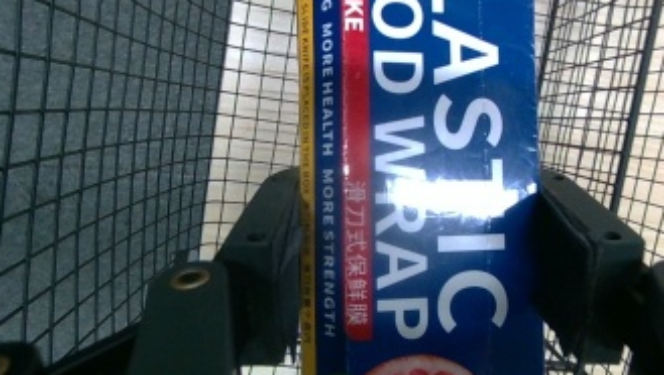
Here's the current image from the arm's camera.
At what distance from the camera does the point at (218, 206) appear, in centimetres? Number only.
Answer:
30.9
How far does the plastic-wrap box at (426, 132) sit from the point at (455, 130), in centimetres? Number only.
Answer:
0.6
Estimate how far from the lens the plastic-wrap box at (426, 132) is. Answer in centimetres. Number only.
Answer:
8.2
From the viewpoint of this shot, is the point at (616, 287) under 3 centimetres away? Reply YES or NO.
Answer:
NO.
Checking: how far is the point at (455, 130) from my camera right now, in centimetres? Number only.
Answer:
8.3
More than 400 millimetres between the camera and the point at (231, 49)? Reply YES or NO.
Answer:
NO.
